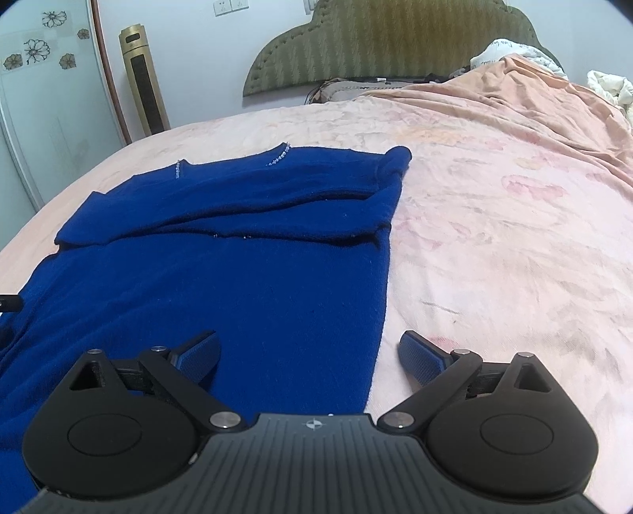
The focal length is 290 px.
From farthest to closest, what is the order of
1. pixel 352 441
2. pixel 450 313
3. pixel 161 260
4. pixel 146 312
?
pixel 161 260
pixel 146 312
pixel 450 313
pixel 352 441

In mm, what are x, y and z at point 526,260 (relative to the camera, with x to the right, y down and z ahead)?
(155, -3, 173)

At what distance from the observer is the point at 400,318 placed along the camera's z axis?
0.160 meters

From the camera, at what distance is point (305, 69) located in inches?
48.18

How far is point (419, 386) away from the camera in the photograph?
4.97 inches

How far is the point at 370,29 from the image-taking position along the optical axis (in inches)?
42.71

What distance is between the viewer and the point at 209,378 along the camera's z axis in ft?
0.462

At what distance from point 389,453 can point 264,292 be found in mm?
147

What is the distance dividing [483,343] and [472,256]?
73 millimetres

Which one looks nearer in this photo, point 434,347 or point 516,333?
point 434,347

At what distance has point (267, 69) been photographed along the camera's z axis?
121.7 centimetres

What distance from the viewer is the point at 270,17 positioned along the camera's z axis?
106.3cm

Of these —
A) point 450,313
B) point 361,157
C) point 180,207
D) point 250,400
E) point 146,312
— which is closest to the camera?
point 250,400

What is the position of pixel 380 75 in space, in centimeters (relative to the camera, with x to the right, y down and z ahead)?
(34.4, -95.7, 124.5)

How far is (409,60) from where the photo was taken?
46.59 inches

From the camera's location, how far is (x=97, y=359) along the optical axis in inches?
2.89

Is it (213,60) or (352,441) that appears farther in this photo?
(213,60)

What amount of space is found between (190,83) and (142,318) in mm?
1540

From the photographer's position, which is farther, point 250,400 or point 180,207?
point 180,207

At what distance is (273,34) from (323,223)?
1430 mm

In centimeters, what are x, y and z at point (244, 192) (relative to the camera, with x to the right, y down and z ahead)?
(-7.0, -7.3, 29.1)

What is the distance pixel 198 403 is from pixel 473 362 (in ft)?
0.270

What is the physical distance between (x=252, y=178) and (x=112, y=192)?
0.927 feet
